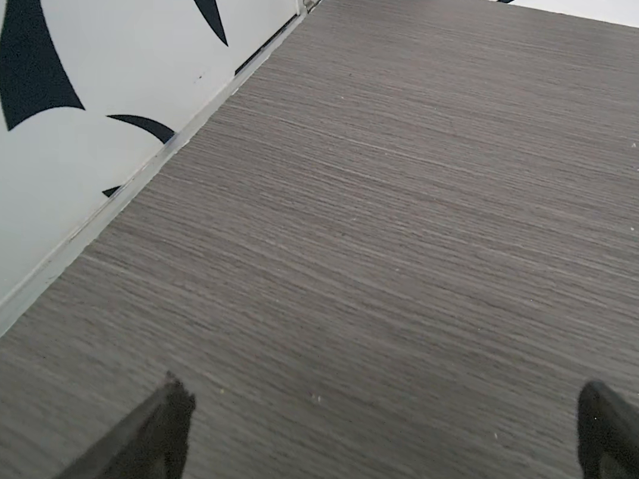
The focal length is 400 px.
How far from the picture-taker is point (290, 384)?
180 millimetres

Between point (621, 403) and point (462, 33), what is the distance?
32.5 centimetres

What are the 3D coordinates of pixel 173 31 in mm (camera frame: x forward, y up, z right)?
(318, 155, -114)

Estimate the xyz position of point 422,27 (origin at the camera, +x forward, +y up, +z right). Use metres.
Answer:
(0.332, 0.181, 0.094)

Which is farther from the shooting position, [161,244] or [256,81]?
[256,81]

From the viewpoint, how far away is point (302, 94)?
0.962ft

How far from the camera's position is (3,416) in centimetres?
19.0

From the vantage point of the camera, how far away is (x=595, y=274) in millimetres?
187

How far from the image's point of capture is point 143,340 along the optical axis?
200mm

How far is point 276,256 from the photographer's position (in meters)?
0.217

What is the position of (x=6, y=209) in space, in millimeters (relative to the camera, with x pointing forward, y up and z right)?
(267, 20, -182)

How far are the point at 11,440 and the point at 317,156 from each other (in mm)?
180

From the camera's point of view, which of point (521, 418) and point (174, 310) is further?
point (174, 310)

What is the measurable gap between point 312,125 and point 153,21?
0.145 metres

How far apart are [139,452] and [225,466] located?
0.090m

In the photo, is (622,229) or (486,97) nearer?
(622,229)

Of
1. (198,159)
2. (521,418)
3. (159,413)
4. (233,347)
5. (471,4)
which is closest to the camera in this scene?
(159,413)

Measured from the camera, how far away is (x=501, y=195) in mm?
221

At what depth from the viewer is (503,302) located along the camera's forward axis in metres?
0.186

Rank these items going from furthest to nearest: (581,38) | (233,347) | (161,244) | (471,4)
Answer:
(471,4)
(581,38)
(161,244)
(233,347)

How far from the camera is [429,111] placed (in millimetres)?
269

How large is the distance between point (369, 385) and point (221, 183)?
0.141 meters

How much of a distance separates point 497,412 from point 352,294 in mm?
78
